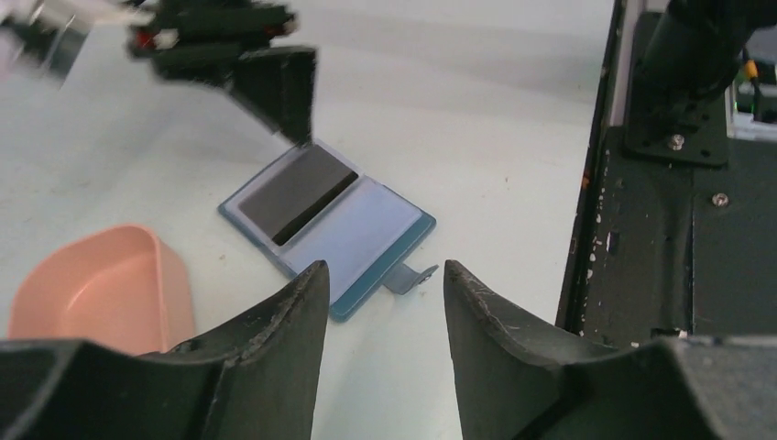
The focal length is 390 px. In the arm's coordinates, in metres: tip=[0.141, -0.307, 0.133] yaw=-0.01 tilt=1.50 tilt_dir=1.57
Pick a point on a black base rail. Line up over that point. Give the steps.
Black base rail: at (678, 229)
Where the gripper would land: (412, 362)
Offset right in the picture: about 0.189 m
Offset up in the picture: about 0.080 m
Picture right, in the arm's axes = (cos(yaw), sin(yaw)) = (cos(-0.01), sin(-0.01)) = (1.000, -0.010)
Picture up, in the arm's axes = (-sin(yaw), cos(yaw)) = (0.010, 1.000)
Move = offset right * picture right + offset up * picture up = 0.189 * (1.000, -0.010) + 0.080 * (0.010, 1.000) = (0.190, 0.078) m
Goal = tip + move = (0.141, -0.307) + (0.190, 0.078) = (0.331, -0.229) m
Distance to move = sqrt(0.190^2 + 0.078^2) = 0.205 m
Lined up before moving (within 0.02 m)? 0.205 >= 0.02, so no
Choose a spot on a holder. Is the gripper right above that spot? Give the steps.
Holder: at (359, 236)
Where the gripper would land: (412, 362)
Offset right in the picture: about -0.037 m
Offset up in the picture: about 0.094 m
Picture right, in the arm's axes = (cos(yaw), sin(yaw)) = (cos(-0.01), sin(-0.01)) = (1.000, -0.010)
Picture up, in the arm's axes = (-sin(yaw), cos(yaw)) = (0.010, 1.000)
Move = offset right * picture right + offset up * picture up = -0.037 * (1.000, -0.010) + 0.094 * (0.010, 1.000) = (-0.036, 0.094) m
Goal = tip + move = (0.141, -0.307) + (-0.036, 0.094) = (0.105, -0.213) m
Distance to move = sqrt((-0.036)^2 + 0.094^2) = 0.101 m
Lined up (within 0.02 m)? 0.101 >= 0.02, so no
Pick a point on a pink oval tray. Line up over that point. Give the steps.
Pink oval tray: at (101, 284)
Where the gripper would land: (412, 362)
Offset right in the picture: about -0.243 m
Offset up in the picture: about 0.068 m
Picture right, in the arm's axes = (cos(yaw), sin(yaw)) = (cos(-0.01), sin(-0.01)) = (1.000, -0.010)
Picture up, in the arm's axes = (-sin(yaw), cos(yaw)) = (0.010, 1.000)
Move = offset right * picture right + offset up * picture up = -0.243 * (1.000, -0.010) + 0.068 * (0.010, 1.000) = (-0.242, 0.070) m
Goal = tip + move = (0.141, -0.307) + (-0.242, 0.070) = (-0.101, -0.237) m
Distance to move = sqrt((-0.242)^2 + 0.070^2) = 0.252 m
Lined up before moving (within 0.02 m)? 0.252 >= 0.02, so no
